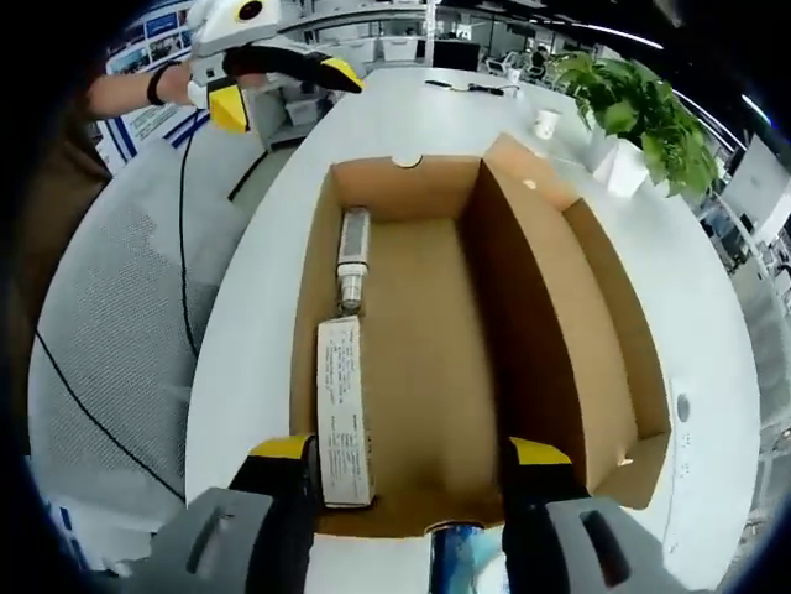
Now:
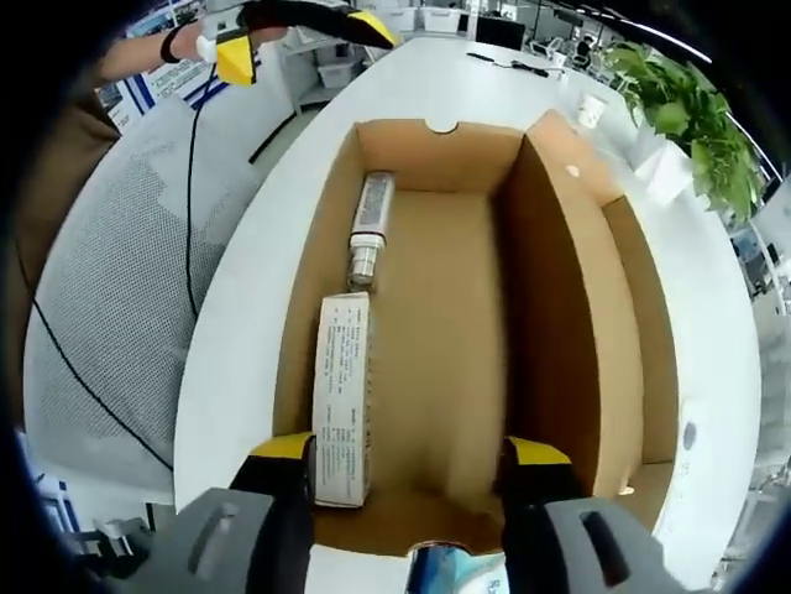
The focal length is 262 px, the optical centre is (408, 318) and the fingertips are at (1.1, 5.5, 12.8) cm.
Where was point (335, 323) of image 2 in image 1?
[331, 344]
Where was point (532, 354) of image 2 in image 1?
[511, 355]
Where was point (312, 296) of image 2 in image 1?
[312, 322]
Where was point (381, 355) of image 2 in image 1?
[373, 369]
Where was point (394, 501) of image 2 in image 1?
[401, 497]
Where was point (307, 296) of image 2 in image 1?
[308, 322]
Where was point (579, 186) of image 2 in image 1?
[537, 197]
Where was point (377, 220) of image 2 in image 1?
[359, 251]
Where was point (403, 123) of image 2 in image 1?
[373, 161]
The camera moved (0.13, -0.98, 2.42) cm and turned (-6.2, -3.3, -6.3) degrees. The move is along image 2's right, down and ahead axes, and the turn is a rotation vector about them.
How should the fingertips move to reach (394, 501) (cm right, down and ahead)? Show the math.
Same point in image 1: (401, 497)
Lens distortion: significant, but it mostly cancels in the depth
Corrected for the turn = (401, 497) rotated by (6.2, 3.3, 6.3) degrees = (399, 457)
Parallax in y = 457 - 501 = -44 px
Pixels from centre = 457 - 318 = 139 px
Depth = (focal length · move down - pixels from centre · move ahead) / parallax = (262 · (-0.98) - 139 · 2.42) / (-44) = (-256.76 - 336.38) / (-44) = -593.14 / (-44) = 13.5 cm
Right of the camera ≈ -0.9 cm
Down from the camera ≈ 11.5 cm
Offset = (right, down, depth) - fingertips = (-0.9, 11.5, 13.5) - (1.1, 5.5, 12.8) = (-2.0, 6.0, 0.7) cm
Is that point where the fingertips would close? no
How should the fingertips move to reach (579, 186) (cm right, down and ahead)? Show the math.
Same point in image 1: (537, 197)
Lens distortion: too large to triangulate
Depth by eye ≈ 20.0 cm
Right of the camera ≈ 17.5 cm
Down from the camera ≈ -13.6 cm
Offset = (right, down, depth) - fingertips = (17.5, -13.6, 20.0) - (1.1, 5.5, 12.8) = (16.4, -19.1, 7.2) cm
Is that point where the fingertips would close? no
